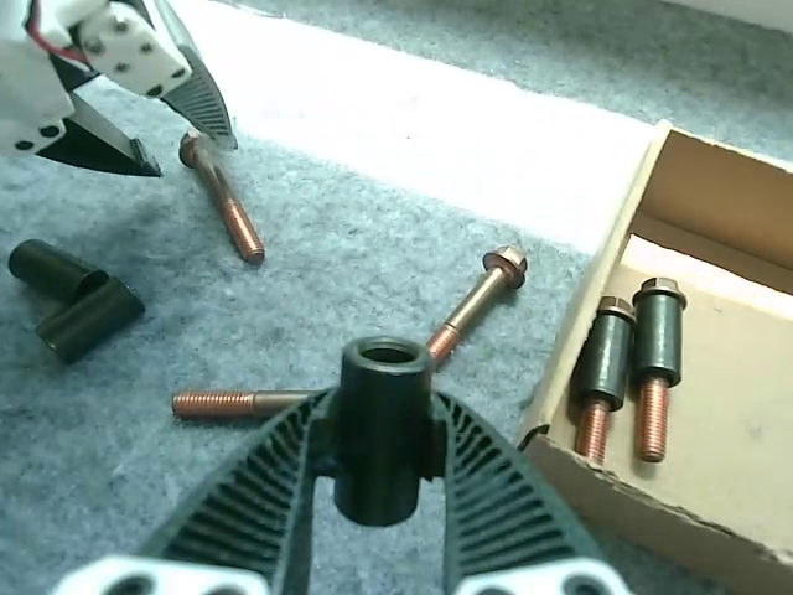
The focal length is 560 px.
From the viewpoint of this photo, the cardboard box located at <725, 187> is 9.6 inches away.
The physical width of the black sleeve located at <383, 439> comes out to 0.9 inches.
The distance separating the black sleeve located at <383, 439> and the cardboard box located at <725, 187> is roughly 8.1 inches.
